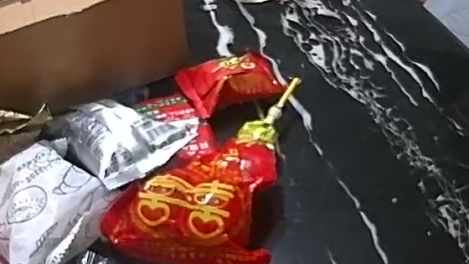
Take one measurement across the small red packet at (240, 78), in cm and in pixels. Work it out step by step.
Physical size ≈ 6.7 cm
Opposite edges: (186, 96), (272, 69)
Size in pixels = sqrt((272 - 186)^2 + (96 - 69)^2) = 90 px
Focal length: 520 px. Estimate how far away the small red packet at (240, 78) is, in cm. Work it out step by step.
Depth = focal length * physical size / size in pixels = 520 * 6.7 / 90 = 38.7 cm
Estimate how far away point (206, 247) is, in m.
0.274
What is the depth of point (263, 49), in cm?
44.2
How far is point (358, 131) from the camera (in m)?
0.366
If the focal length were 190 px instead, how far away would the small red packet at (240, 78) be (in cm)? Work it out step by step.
Depth = focal length * physical size / size in pixels = 190 * 6.7 / 90 = 14.1 cm
